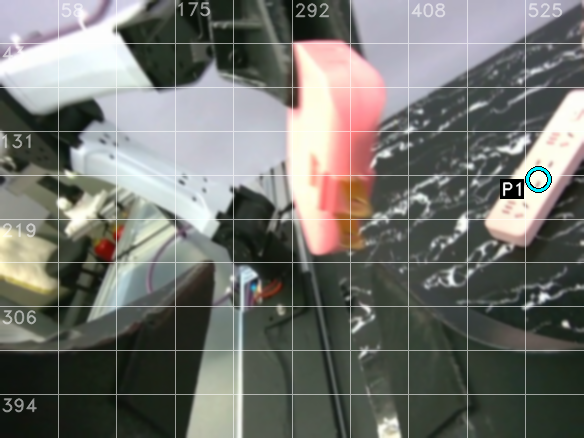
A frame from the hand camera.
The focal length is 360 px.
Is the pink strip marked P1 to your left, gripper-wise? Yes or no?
no
